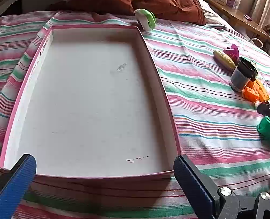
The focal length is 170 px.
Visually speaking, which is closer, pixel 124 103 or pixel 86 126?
pixel 86 126

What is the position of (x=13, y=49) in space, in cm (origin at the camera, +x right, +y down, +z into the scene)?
(-26.1, -13.6, 27.4)

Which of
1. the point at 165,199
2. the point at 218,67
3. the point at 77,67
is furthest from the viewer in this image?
the point at 218,67

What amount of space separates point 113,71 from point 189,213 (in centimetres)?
23.4

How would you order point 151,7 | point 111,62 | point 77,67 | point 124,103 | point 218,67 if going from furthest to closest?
point 151,7 > point 218,67 > point 111,62 > point 77,67 > point 124,103

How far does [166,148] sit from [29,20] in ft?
1.592

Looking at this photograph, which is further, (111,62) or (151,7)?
(151,7)

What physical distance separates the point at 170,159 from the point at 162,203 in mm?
52

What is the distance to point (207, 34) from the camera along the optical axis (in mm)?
492

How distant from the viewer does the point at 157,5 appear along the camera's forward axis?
437mm

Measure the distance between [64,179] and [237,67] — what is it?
15.17 inches

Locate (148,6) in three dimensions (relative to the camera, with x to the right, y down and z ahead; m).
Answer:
(0.054, -0.309, 0.434)

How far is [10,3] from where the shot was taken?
57.0 cm

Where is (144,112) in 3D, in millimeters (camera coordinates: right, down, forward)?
(13, 4, 227)

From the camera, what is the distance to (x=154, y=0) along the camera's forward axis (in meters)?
0.431

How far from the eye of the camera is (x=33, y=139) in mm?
171

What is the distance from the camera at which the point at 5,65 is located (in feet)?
0.791

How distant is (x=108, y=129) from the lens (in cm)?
20.1

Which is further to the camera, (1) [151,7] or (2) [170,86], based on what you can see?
(1) [151,7]

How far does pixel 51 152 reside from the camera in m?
0.167

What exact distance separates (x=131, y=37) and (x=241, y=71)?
0.838 ft

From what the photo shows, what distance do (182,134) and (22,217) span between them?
0.723 ft

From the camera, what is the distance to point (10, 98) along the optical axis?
198 mm
